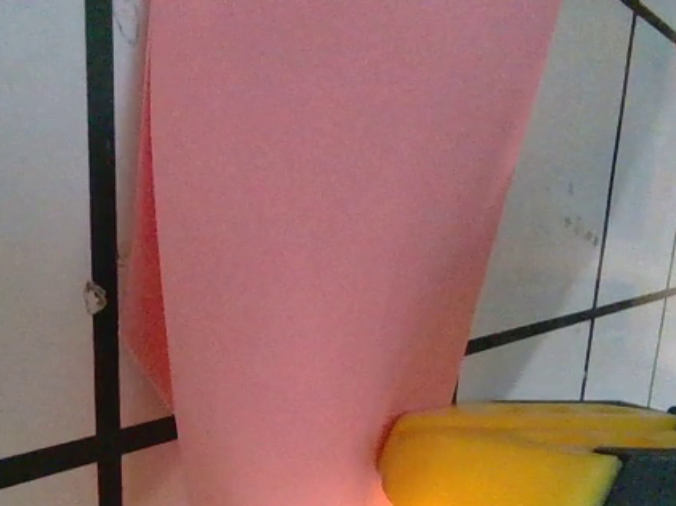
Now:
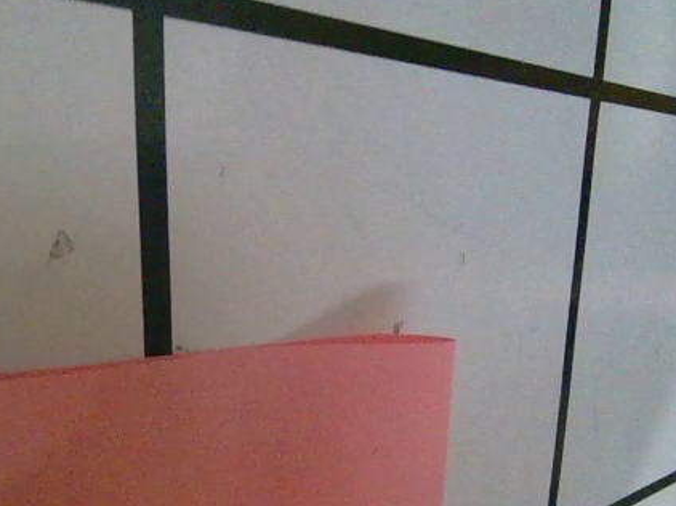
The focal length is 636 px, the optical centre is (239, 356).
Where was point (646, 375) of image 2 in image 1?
[537, 211]
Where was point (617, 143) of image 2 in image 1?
out of view
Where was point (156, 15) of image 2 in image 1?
out of view
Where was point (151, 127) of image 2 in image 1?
out of view
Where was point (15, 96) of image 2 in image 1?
out of view
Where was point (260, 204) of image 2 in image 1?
out of view
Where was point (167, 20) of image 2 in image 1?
out of view
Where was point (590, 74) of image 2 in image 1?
out of view
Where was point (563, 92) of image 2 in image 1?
out of view
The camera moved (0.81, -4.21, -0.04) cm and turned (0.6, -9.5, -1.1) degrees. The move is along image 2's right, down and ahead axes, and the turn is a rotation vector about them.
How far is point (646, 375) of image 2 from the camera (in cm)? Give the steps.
In image 1: (537, 211)
Lens distortion: small
Without the rotation = (537, 211) rotated by (-0.6, 9.5, 1.1) degrees = (680, 211)
Shift in y = 211 − 375 = -164 px
Pixels from centre = 211 − 356 = -145 px
Depth = (focal length × move down − pixels from centre × move ahead) / shift = (636 × (-4.21) − (-145) × (-0.04)) / (-164) = (-2677.56 − 5.8) / (-164) = -2683.36 / (-164) = 16.4 cm
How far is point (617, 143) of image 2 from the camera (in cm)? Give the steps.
In image 1: out of view, so can't triangulate
Depth by eye ≈ 13.4 cm
